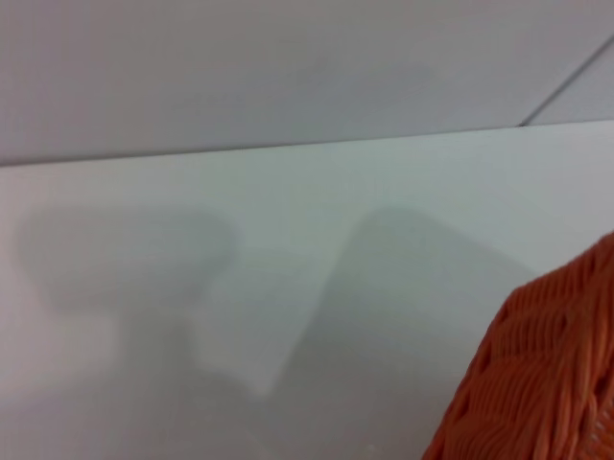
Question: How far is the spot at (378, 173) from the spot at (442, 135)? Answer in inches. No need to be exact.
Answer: 2 inches.

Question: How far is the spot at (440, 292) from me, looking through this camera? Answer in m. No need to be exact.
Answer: 0.33 meters.

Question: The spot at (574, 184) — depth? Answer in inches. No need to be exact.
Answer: 15 inches.

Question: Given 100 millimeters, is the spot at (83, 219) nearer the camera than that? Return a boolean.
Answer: False

